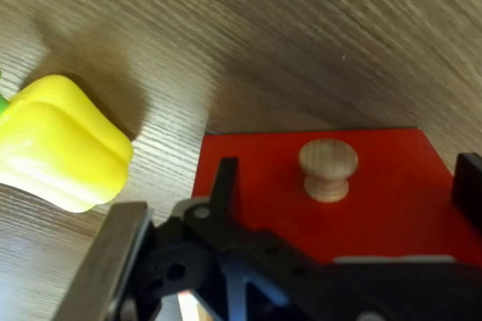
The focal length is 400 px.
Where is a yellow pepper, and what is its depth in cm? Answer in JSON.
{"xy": [51, 145], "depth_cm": 16.5}
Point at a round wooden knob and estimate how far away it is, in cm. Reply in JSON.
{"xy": [327, 161], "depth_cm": 16.2}
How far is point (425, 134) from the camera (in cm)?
22.1
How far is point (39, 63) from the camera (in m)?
0.185
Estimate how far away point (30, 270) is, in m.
0.286
